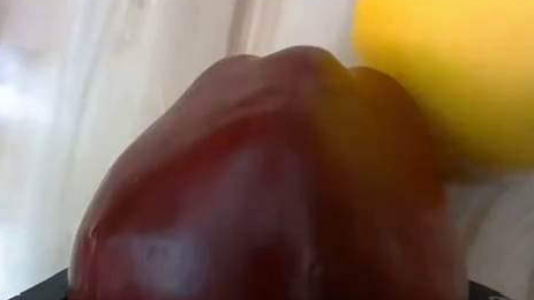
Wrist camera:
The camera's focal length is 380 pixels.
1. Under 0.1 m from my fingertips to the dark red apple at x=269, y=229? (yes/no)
yes
